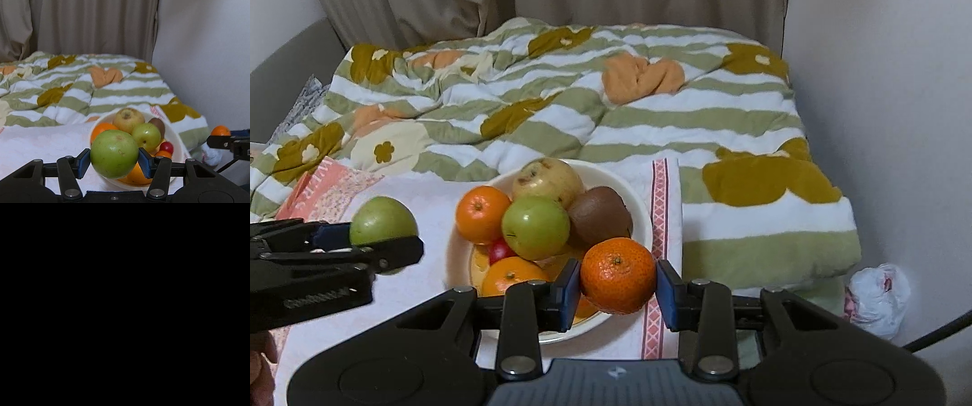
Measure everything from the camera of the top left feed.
Question: I'd like to know the distance between the big green apple at (114, 154) and the point at (128, 50). Measure in cm.
Answer: About 144.4 centimeters

Question: How far off is the point at (131, 88) from whoever took this picture (cm)?
Answer: About 83.5 centimeters

Question: I'm wondering how far the point at (186, 137) is from the point at (128, 91). Measure in cm.
Answer: About 42.4 centimeters

Question: Work out whether the point at (223, 159) or the big green apple at (114, 154) is the more distant one.
Answer: The point at (223, 159)

Question: ok so the point at (235, 115) and the point at (128, 50), which one is further away from the camera in this shot
Answer: The point at (128, 50)

Question: i need the depth for the point at (180, 73)
Measure in cm.
Answer: About 100.1 centimeters

Question: What's the distance to the point at (186, 137) from the camera position (cm)?
Answer: About 50.9 centimeters

